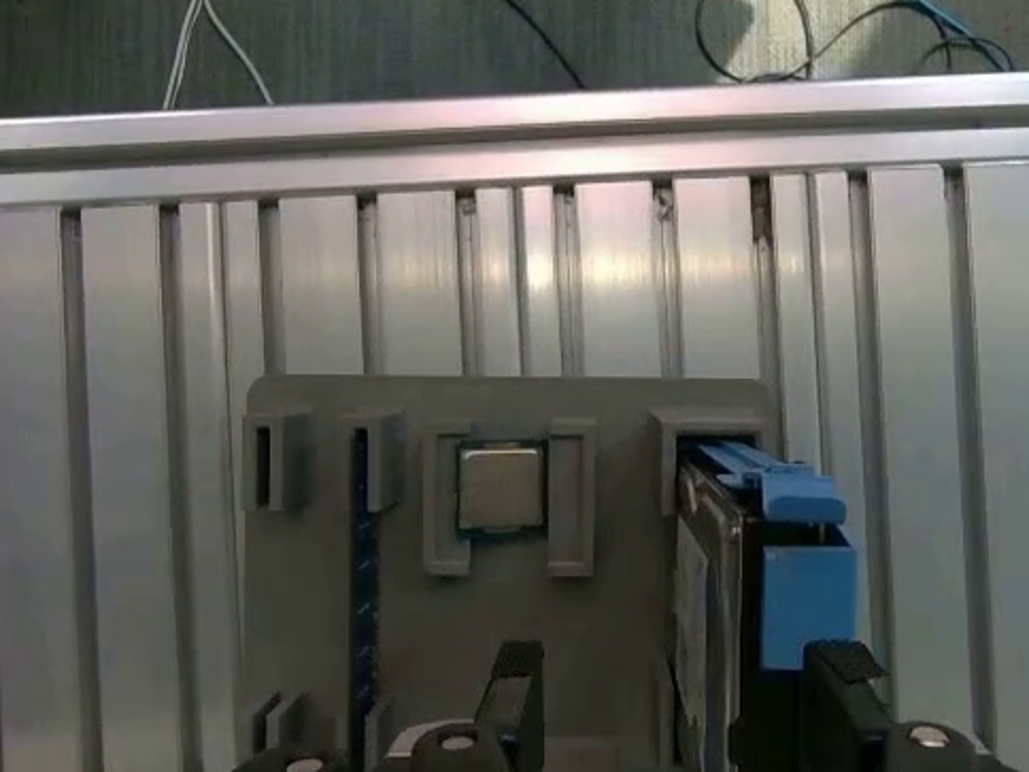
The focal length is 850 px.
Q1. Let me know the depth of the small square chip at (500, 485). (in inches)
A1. 13 inches

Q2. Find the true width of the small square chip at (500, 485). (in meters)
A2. 0.03 meters

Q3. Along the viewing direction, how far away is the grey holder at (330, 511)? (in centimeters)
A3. 33 centimeters

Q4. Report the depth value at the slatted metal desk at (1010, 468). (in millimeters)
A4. 343 millimeters

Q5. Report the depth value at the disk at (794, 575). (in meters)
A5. 0.18 meters

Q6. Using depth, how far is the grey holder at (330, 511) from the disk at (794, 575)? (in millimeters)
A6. 210 millimeters

